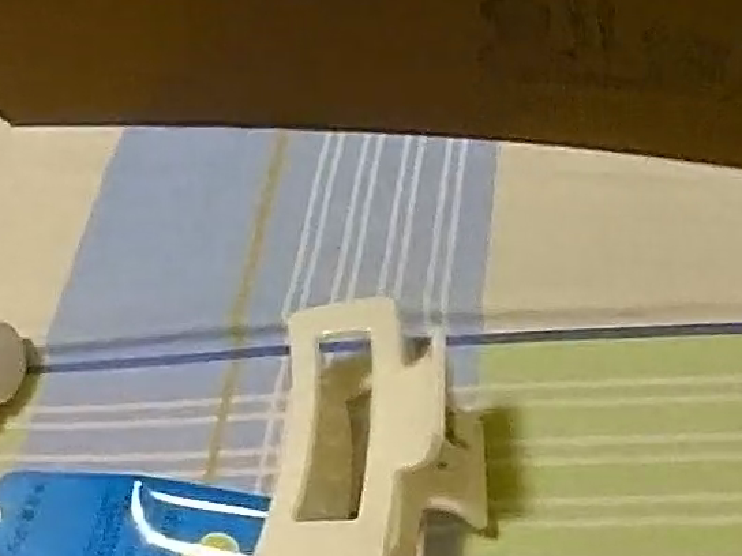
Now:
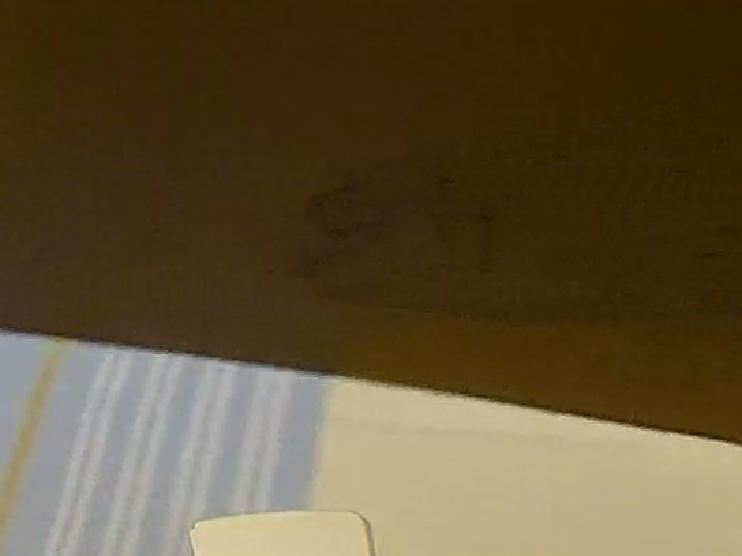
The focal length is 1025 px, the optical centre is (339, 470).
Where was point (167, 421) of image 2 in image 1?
[378, 178]
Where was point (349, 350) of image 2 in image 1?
[511, 119]
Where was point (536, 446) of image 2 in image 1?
[651, 182]
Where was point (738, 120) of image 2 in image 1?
out of view
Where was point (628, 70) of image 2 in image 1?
out of view
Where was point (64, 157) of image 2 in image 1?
out of view
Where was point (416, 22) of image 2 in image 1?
out of view
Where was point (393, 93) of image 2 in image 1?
out of view
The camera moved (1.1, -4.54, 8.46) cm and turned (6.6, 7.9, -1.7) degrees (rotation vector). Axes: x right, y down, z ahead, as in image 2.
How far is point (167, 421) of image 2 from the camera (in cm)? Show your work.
Same point in image 1: (378, 178)
Lens distortion: too large to triangulate
Estimated depth ≈ 24.6 cm
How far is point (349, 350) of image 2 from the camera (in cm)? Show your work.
Same point in image 1: (511, 119)
Lens distortion: too large to triangulate
Estimated depth ≈ 23.3 cm
